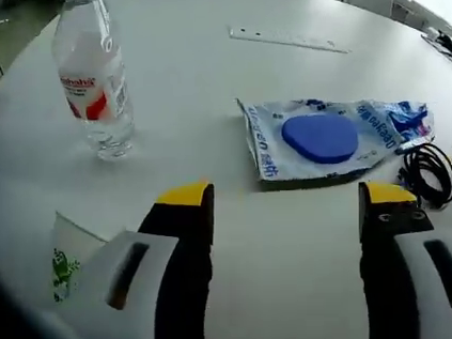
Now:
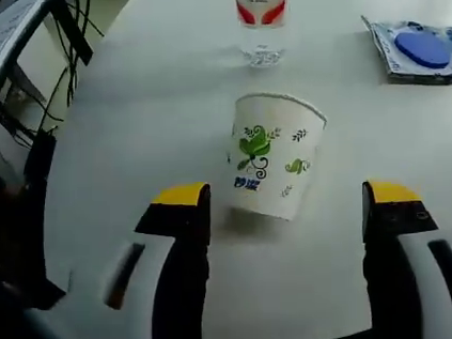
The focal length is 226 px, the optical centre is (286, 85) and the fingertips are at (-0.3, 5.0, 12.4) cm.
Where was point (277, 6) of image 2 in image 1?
[97, 101]
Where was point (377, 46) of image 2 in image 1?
[249, 142]
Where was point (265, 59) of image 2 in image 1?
[111, 151]
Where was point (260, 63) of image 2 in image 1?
[107, 155]
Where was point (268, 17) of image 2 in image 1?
[92, 112]
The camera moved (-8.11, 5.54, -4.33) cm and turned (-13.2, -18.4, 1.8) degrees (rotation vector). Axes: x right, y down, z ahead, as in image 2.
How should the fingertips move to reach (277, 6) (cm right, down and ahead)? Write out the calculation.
Same point in image 1: (97, 101)
Lens distortion: too large to triangulate
Depth: about 19.7 cm
Right of the camera: about -0.9 cm
Down from the camera: about -7.2 cm
From the fingertips = (right, down, depth) - fingertips = (-0.9, -7.2, 19.7) - (-0.3, 5.0, 12.4) = (-0.6, -12.2, 7.3) cm
Between the fingers? no
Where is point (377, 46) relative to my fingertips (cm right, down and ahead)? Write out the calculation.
Same point in image 1: (249, 142)
Lens distortion: too large to triangulate
Depth: about 28.5 cm
Right of the camera: about 12.3 cm
Down from the camera: about -5.3 cm
From the fingertips = (right, down, depth) - fingertips = (12.3, -5.3, 28.5) - (-0.3, 5.0, 12.4) = (12.6, -10.3, 16.1) cm
Between the fingers? no
